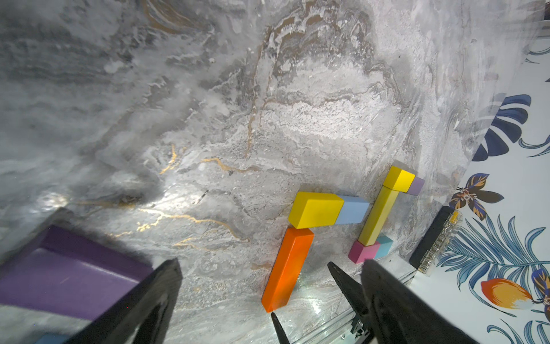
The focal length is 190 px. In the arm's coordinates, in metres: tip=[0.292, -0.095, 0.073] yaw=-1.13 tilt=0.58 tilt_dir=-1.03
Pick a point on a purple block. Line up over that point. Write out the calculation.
Purple block: at (66, 276)
Going straight down, the gripper lands at: (224, 205)
Gap right in the picture: about -0.084 m
Gap up in the picture: about 0.000 m
Picture right, in the arm's axes = (cos(yaw), sin(yaw)) = (cos(-1.13), sin(-1.13)) = (0.427, -0.904)
Picture up, in the arm's axes = (-sin(yaw), cos(yaw)) = (0.904, 0.427)
Move = gap right * picture right + gap up * picture up = -0.084 * (0.427, -0.904) + 0.000 * (0.904, 0.427) = (-0.036, 0.076) m
Target = tip + move = (0.292, -0.095) + (-0.036, 0.076) = (0.256, -0.019) m
Distance to move = sqrt((-0.036)^2 + 0.076^2) = 0.084 m
Lined up already (within 0.02 m)? 0.084 >= 0.02, so no
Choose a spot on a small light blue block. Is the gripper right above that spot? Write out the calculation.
Small light blue block: at (356, 205)
Going straight down, the gripper lands at: (224, 205)
Gap right in the picture: about 0.151 m
Gap up in the picture: about -0.051 m
Picture right, in the arm's axes = (cos(yaw), sin(yaw)) = (cos(-1.13), sin(-1.13)) = (0.427, -0.904)
Picture up, in the arm's axes = (-sin(yaw), cos(yaw)) = (0.904, 0.427)
Move = gap right * picture right + gap up * picture up = 0.151 * (0.427, -0.904) + (-0.051) * (0.904, 0.427) = (0.018, -0.158) m
Target = tip + move = (0.292, -0.095) + (0.018, -0.158) = (0.310, -0.253) m
Distance to move = sqrt(0.018^2 + (-0.158)^2) = 0.159 m
Lined up (within 0.02 m)? 0.159 >= 0.02, so no
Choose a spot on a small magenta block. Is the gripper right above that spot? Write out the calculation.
Small magenta block: at (361, 252)
Going straight down, the gripper lands at: (224, 205)
Gap right in the picture: about 0.195 m
Gap up in the picture: about -0.149 m
Picture right, in the arm's axes = (cos(yaw), sin(yaw)) = (cos(-1.13), sin(-1.13)) = (0.427, -0.904)
Picture up, in the arm's axes = (-sin(yaw), cos(yaw)) = (0.904, 0.427)
Move = gap right * picture right + gap up * picture up = 0.195 * (0.427, -0.904) + (-0.149) * (0.904, 0.427) = (-0.051, -0.240) m
Target = tip + move = (0.292, -0.095) + (-0.051, -0.240) = (0.241, -0.335) m
Distance to move = sqrt((-0.051)^2 + (-0.240)^2) = 0.245 m
Lined up (within 0.02 m)? 0.245 >= 0.02, so no
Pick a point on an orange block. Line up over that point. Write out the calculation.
Orange block: at (293, 251)
Going straight down, the gripper lands at: (224, 205)
Gap right in the picture: about 0.060 m
Gap up in the picture: about -0.068 m
Picture right, in the arm's axes = (cos(yaw), sin(yaw)) = (cos(-1.13), sin(-1.13)) = (0.427, -0.904)
Picture up, in the arm's axes = (-sin(yaw), cos(yaw)) = (0.904, 0.427)
Move = gap right * picture right + gap up * picture up = 0.060 * (0.427, -0.904) + (-0.068) * (0.904, 0.427) = (-0.036, -0.083) m
Target = tip + move = (0.292, -0.095) + (-0.036, -0.083) = (0.256, -0.178) m
Distance to move = sqrt((-0.036)^2 + (-0.083)^2) = 0.090 m
Lined up already (within 0.02 m)? 0.090 >= 0.02, so no
